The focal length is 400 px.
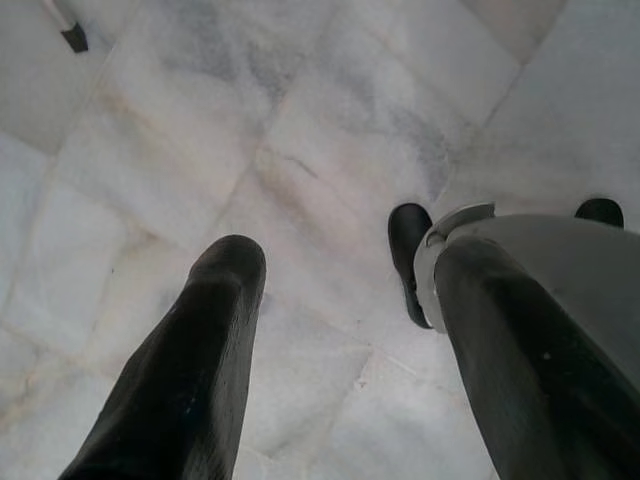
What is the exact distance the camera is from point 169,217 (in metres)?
0.619

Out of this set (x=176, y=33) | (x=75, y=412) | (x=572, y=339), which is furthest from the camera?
(x=75, y=412)

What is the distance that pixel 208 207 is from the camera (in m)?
0.614

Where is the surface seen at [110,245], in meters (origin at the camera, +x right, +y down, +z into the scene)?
(-0.335, -0.001, 0.630)

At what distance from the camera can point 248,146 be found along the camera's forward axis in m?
0.600

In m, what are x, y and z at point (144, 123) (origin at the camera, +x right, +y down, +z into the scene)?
(-0.269, -0.186, 0.602)

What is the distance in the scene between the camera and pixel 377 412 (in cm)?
63.8

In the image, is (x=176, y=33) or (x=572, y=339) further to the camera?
(x=176, y=33)

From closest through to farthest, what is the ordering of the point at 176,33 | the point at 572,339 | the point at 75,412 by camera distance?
the point at 572,339
the point at 176,33
the point at 75,412

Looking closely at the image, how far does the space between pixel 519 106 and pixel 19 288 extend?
0.830m

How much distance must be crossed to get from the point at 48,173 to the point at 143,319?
0.272m

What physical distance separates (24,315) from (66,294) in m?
0.082

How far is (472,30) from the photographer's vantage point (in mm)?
571

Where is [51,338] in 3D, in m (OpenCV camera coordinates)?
(-0.446, 0.151, 0.655)

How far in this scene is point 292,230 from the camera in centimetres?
61.3

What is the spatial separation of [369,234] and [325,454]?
0.361 meters

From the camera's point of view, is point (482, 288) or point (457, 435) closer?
point (482, 288)

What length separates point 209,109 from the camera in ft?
1.952

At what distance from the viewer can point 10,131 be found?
611 millimetres

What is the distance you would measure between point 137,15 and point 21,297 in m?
0.480

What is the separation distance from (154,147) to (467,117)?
1.544 feet

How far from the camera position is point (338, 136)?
594 mm
